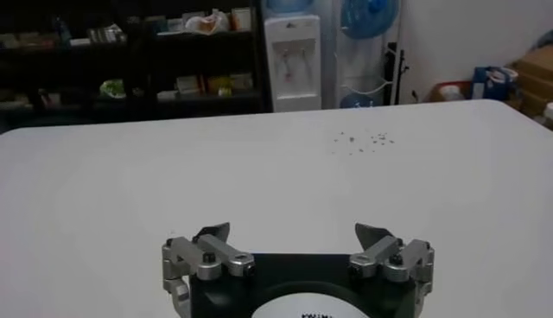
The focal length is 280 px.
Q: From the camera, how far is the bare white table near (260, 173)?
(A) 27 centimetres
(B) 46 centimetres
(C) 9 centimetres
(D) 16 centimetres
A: (B)
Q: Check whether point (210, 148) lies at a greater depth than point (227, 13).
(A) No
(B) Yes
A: (A)
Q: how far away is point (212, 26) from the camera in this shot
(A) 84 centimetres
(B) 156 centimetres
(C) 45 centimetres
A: (B)
